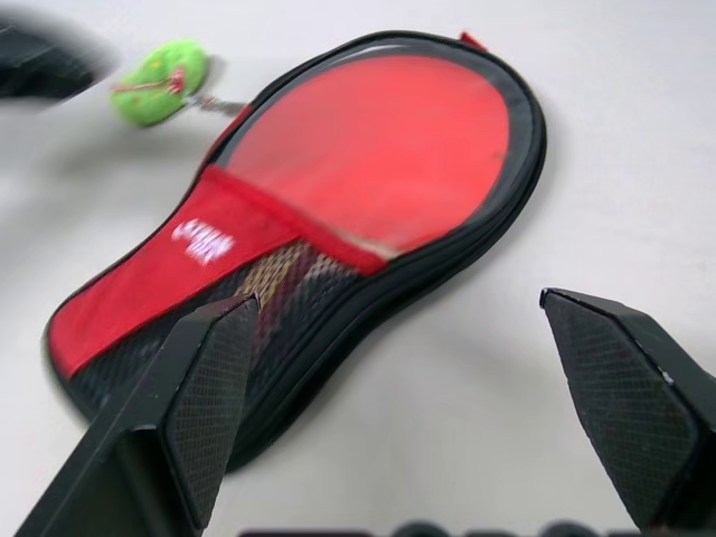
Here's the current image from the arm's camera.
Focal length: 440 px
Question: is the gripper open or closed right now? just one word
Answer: open

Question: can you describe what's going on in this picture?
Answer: a black and red paddle-shaped case lies on a plain white surface, with a clear window showing something round and red inside. a small fuzzy charm is attached to one side of it. dark gripper fingers reach in from the lower left and right edges of the view.

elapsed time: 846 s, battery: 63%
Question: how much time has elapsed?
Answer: 846 seconds have elapsed.

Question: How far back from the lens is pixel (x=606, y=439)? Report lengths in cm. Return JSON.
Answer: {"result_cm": 8}

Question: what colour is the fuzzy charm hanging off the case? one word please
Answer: green

